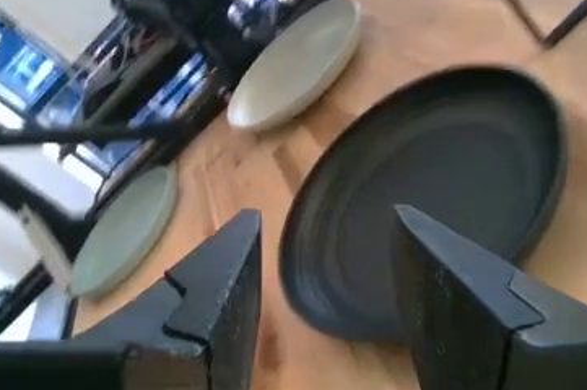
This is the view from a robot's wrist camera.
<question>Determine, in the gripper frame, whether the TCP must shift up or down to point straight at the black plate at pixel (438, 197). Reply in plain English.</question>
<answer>For pointing at the black plate at pixel (438, 197), the required vertical shift in the gripper's frame is down.</answer>
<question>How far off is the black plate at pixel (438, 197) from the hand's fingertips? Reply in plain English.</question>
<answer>Right now, the black plate at pixel (438, 197) is 23.6 centimetres from the gripper tips.</answer>
